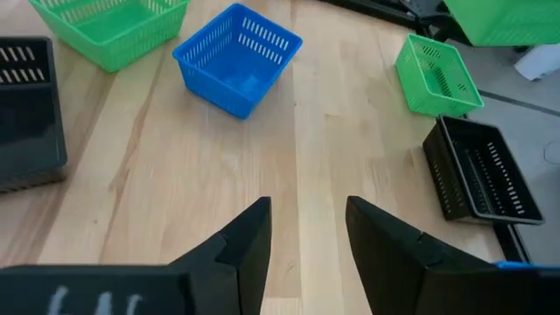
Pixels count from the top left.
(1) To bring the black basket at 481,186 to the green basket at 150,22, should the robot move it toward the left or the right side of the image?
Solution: left
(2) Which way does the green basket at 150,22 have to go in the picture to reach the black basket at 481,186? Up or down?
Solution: down
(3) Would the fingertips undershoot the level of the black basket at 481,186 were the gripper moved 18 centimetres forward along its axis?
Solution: yes
